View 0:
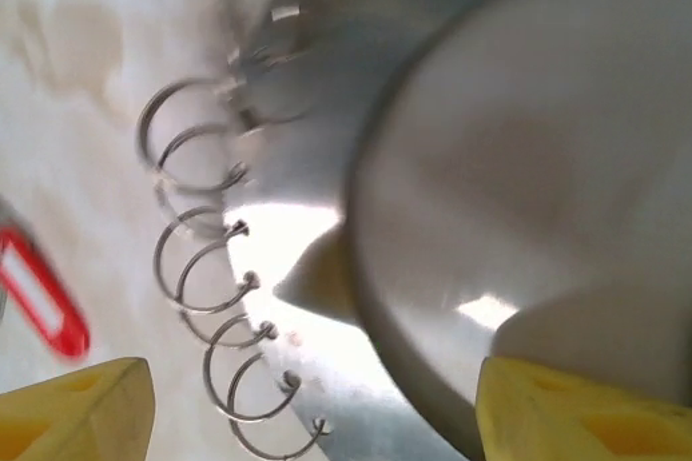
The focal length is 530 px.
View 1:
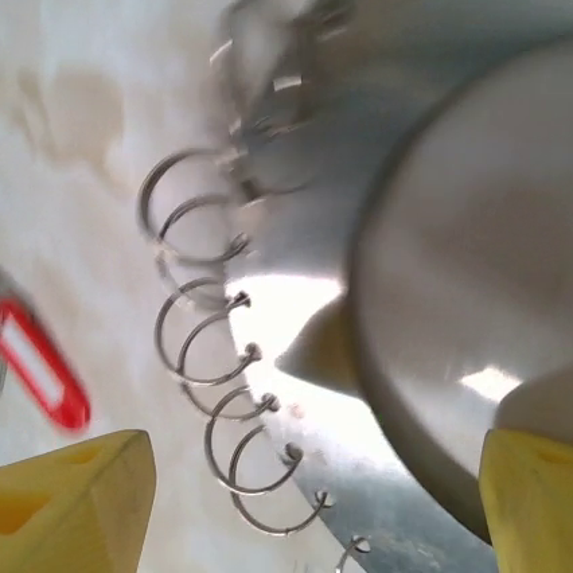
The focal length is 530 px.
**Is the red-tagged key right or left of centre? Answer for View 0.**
Left.

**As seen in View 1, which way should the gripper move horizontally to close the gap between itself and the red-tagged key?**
Left.

